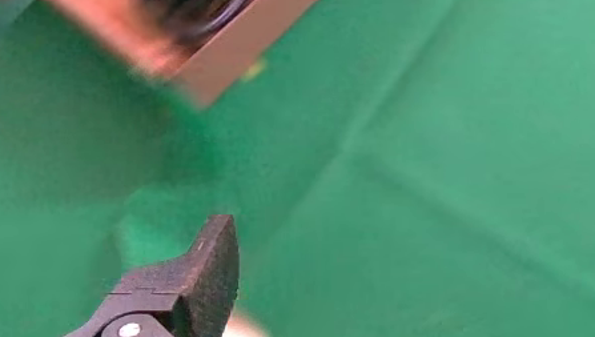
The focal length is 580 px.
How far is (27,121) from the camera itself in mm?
405

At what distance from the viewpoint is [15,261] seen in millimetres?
371

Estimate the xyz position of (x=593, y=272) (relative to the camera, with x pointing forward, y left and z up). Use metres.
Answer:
(0.280, -0.154, -0.054)

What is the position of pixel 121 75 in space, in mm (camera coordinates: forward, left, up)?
(401, 111, 60)

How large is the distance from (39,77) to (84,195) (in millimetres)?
94

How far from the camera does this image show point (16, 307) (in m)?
0.36

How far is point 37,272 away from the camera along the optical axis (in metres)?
0.36

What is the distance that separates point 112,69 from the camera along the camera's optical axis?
40.5 centimetres

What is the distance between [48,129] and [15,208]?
0.175 ft

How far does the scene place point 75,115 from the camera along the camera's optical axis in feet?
1.31

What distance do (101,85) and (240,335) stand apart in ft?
0.62

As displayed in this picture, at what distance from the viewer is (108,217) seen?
0.37 m

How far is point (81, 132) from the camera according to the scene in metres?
0.39

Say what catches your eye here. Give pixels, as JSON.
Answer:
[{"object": "box", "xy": [281, 13]}]
